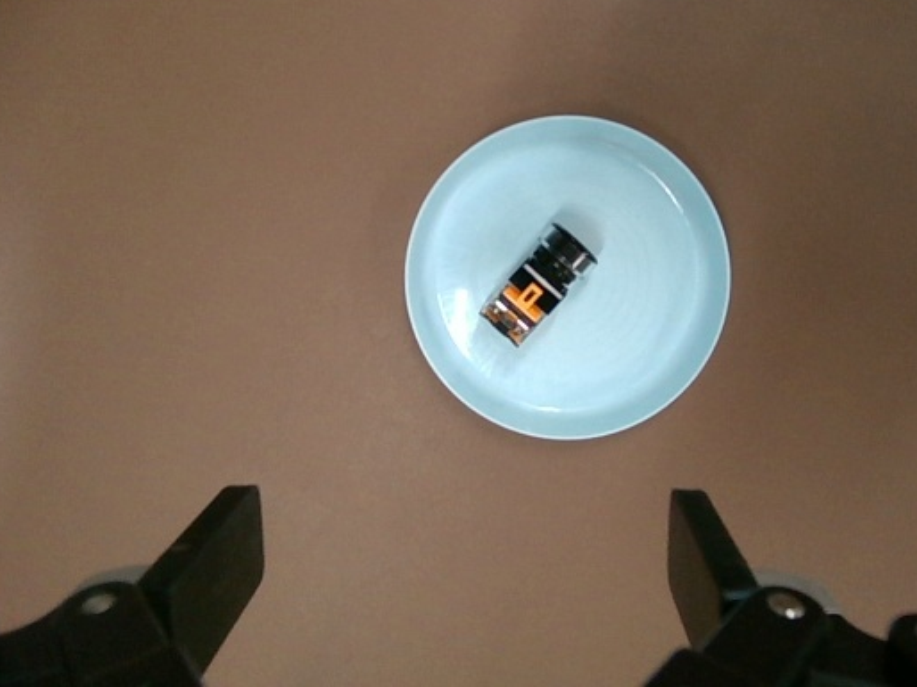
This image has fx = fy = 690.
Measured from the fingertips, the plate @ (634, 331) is ten inches away.
